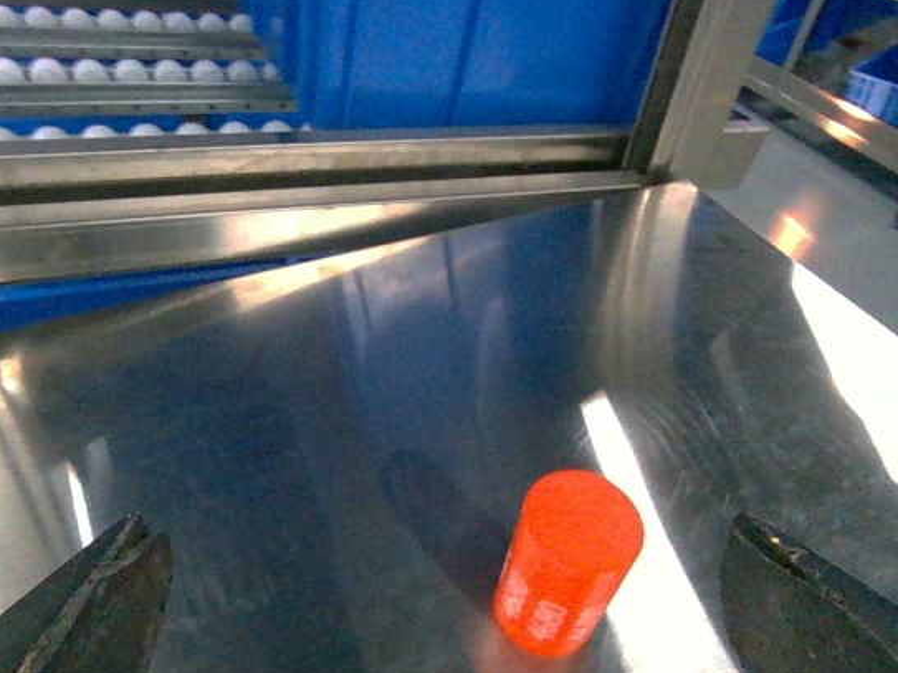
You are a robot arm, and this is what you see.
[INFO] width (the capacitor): 4.4 cm
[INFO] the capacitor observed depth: 24.6 cm
